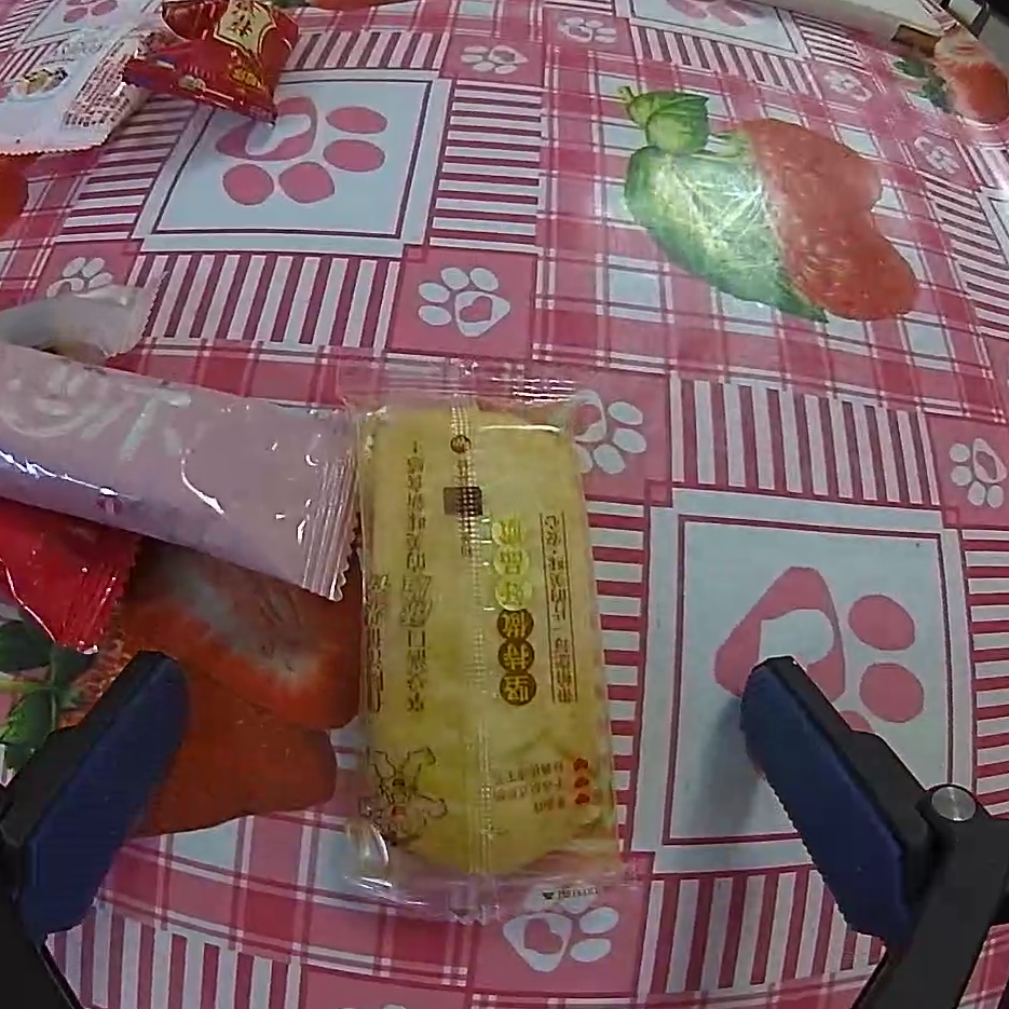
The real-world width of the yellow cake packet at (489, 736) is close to 3.7 centimetres.
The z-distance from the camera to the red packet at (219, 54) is 14.1 centimetres.
